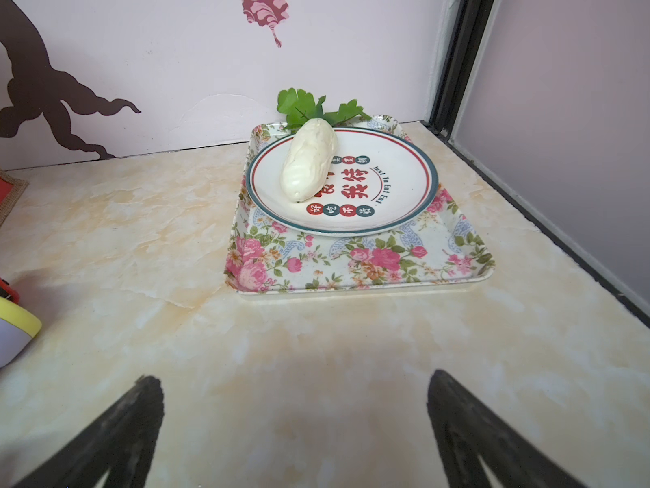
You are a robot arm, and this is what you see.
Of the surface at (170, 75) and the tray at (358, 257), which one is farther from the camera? surface at (170, 75)
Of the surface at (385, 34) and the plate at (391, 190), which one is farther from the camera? surface at (385, 34)
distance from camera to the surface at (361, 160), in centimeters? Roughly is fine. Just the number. 35
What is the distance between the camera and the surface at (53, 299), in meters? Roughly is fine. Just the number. 0.21
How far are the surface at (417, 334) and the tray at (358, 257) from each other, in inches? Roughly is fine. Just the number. 3
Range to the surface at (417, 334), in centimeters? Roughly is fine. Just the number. 21
